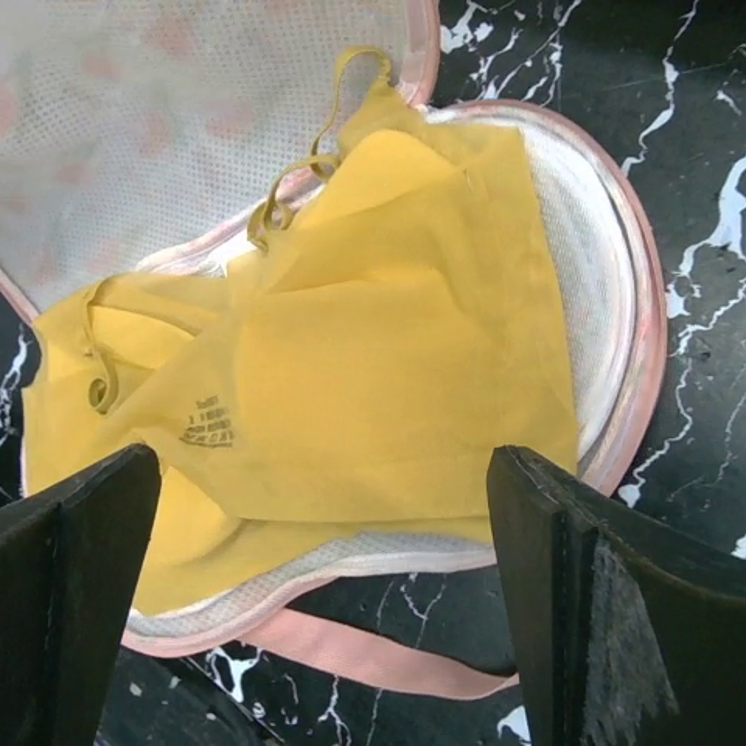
Operator: I need the length of the pink strap.
A. 2.0 inches
B. 4.1 inches
Robot: B.
Operator: The pink strap — how wide is it in reality?
Robot: 0.8 inches
Operator: Quick check: how far is the bag at (62, 146) from the pink strap at (314, 641)?
A. 10.0 inches
B. 21.0 inches
Robot: A.
